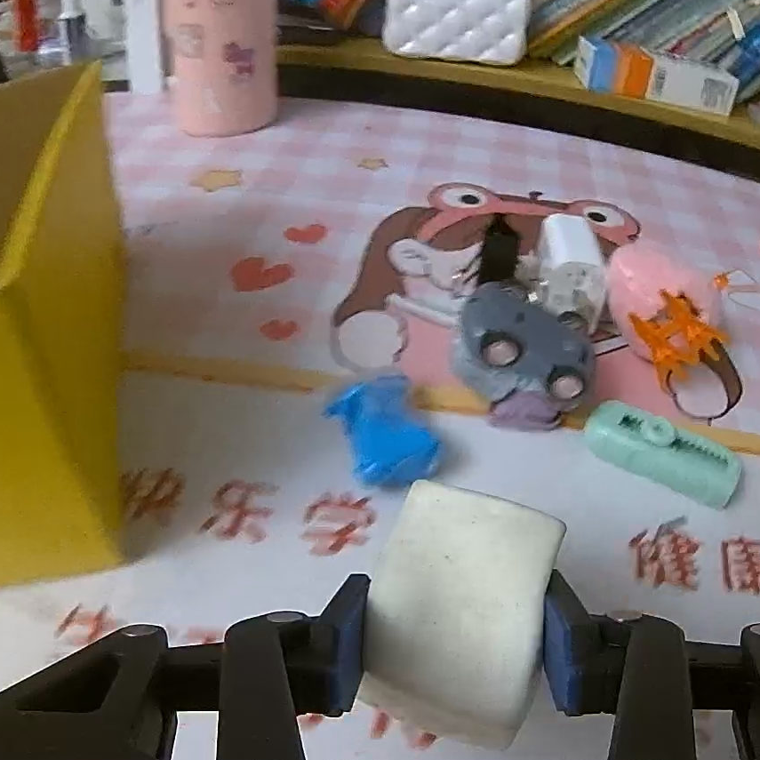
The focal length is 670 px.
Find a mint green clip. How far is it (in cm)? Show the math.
Location: (663, 454)
Edge pixels: (650, 481), (674, 427)
Size in the image = √((674 − 650)² + (481 − 427)²) = 59 px
Actual size ≈ 2.5 cm
Distance = focal length × actual size ÷ size in the image = 670 × 2.5 ÷ 59 = 28.4 cm
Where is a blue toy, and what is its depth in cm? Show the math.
Location: (383, 436)
Edge pixels: (350, 451), (423, 415)
Size in the image = √((423 − 350)² + (451 − 415)²) = 81 px
Actual size ≈ 3.2 cm
Distance = focal length × actual size ÷ size in the image = 670 × 3.2 ÷ 81 = 26.5 cm
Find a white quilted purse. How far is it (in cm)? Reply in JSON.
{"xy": [459, 14], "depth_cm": 51.1}
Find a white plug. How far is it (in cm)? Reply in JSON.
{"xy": [570, 268], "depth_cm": 31.3}
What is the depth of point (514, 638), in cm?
13.0
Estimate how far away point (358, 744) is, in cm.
18.8
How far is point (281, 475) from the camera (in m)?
0.257
